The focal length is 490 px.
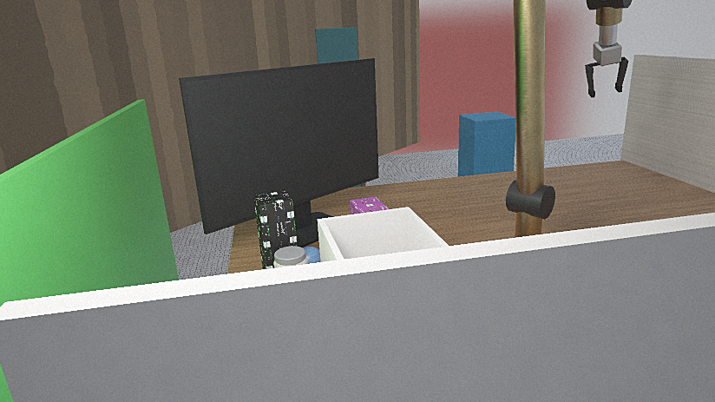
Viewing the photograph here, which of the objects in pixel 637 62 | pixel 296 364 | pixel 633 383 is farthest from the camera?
pixel 637 62

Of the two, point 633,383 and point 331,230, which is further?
point 331,230

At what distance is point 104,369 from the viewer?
0.901 ft

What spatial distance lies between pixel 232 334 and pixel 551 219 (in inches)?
50.47

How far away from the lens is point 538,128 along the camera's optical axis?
1013mm

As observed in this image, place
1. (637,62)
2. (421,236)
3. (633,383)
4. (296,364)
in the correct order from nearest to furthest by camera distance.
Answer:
1. (296,364)
2. (633,383)
3. (421,236)
4. (637,62)

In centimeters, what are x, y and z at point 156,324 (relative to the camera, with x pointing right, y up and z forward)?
(-11.0, -6.7, 27.2)

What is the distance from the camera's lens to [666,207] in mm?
1437

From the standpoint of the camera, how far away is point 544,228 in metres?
1.34

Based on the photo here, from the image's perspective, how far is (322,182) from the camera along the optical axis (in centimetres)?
140.6

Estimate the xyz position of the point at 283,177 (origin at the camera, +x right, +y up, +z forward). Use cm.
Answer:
(-19.7, 6.2, 130.9)

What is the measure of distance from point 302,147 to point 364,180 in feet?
0.88

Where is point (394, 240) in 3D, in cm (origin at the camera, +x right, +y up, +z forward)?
(8.0, -8.7, 106.9)

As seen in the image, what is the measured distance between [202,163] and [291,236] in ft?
0.95

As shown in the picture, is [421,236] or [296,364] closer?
[296,364]

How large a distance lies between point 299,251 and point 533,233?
1.729ft

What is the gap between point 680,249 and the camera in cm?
32.2

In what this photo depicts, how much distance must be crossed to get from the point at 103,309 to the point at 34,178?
0.67 meters

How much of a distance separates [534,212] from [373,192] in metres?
0.72

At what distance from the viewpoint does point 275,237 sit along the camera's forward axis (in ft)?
3.39

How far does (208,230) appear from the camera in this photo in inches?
46.97

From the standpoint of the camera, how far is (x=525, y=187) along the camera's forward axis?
107.6cm
